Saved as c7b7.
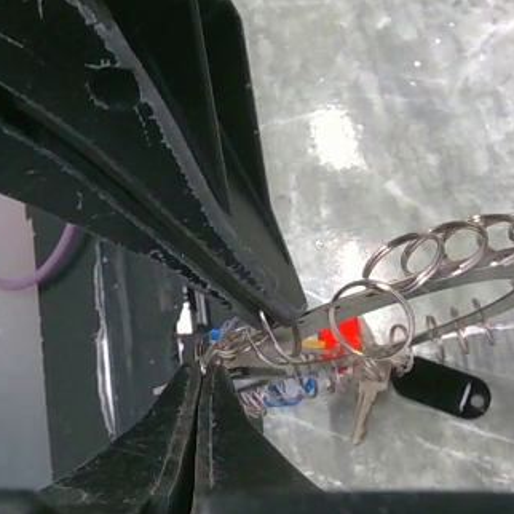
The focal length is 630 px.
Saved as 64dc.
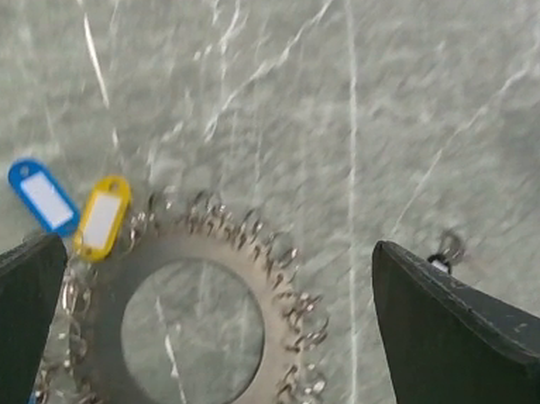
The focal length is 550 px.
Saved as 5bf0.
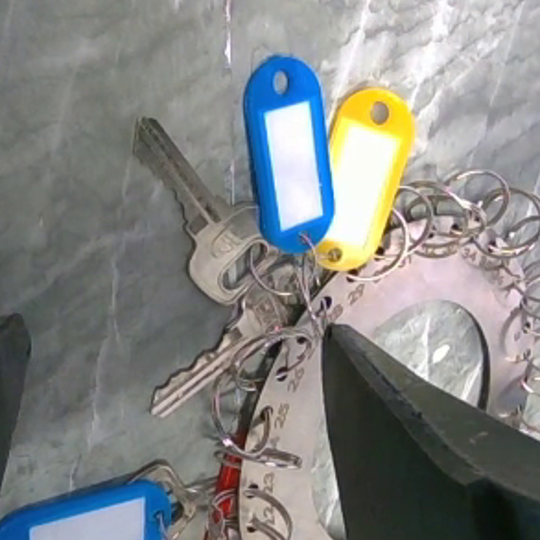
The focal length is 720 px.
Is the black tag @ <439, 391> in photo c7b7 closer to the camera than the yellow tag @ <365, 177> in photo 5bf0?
No.
